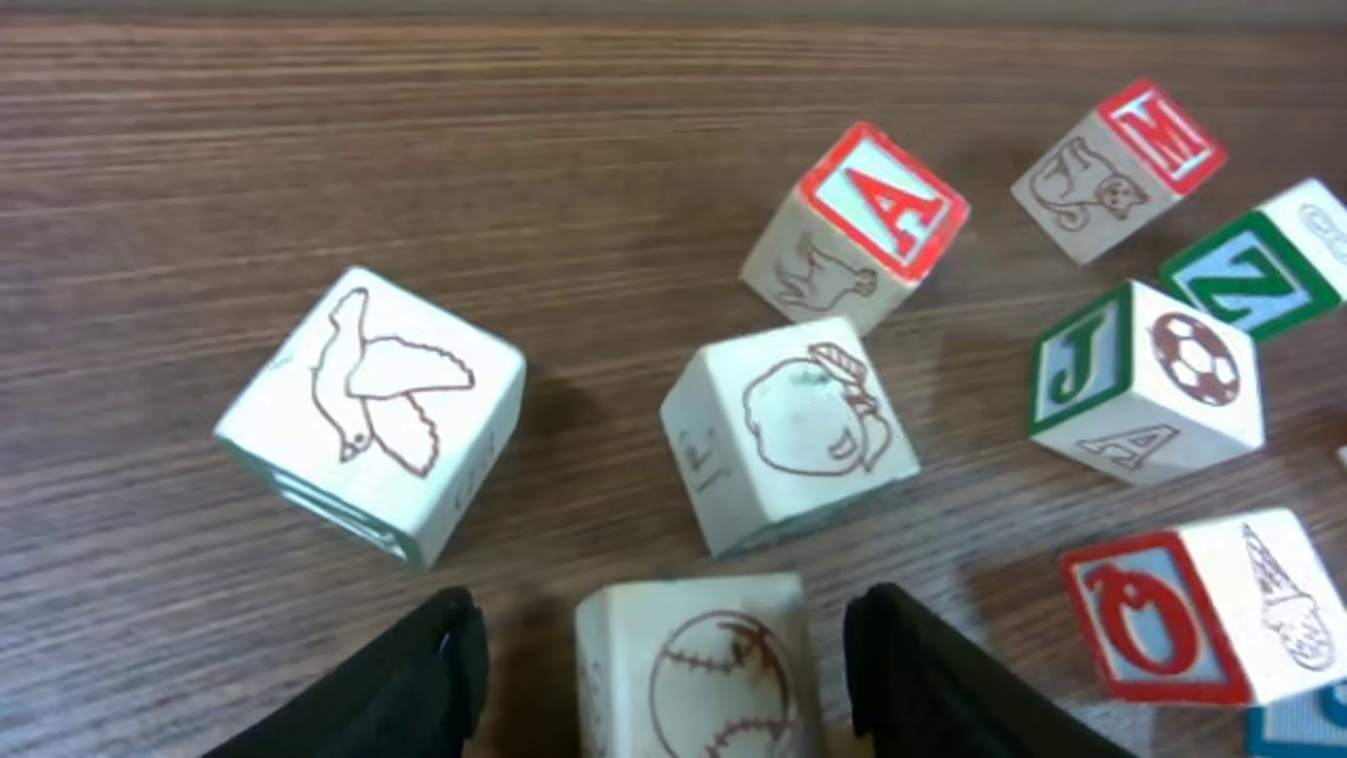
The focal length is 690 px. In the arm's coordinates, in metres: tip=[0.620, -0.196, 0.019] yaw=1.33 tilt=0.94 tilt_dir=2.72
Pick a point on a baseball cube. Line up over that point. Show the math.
Baseball cube: pixel (695, 672)
Spot straight below the gripper: (668, 622)
Gap right in the picture ≈ 0.004 m
Gap up in the picture ≈ -0.006 m
Picture right, in the arm's axes = (cos(yaw), sin(yaw)) = (cos(1.33), sin(1.33)) = (0.238, 0.971)
Picture up, in the arm's axes = (-sin(yaw), cos(yaw)) = (-0.971, 0.238)
Move = gap right * picture right + gap up * picture up = 0.004 * (0.238, 0.971) + (-0.006) * (-0.971, 0.238) = (0.007, 0.002) m
New position = tip + move = (0.620, -0.196) + (0.007, 0.002) = (0.627, -0.194) m
Length of the move = sqrt(0.007^2 + 0.002^2) = 0.007 m
Lined up to begin with (within 0.02 m)? 0.007 < 0.02, so yes
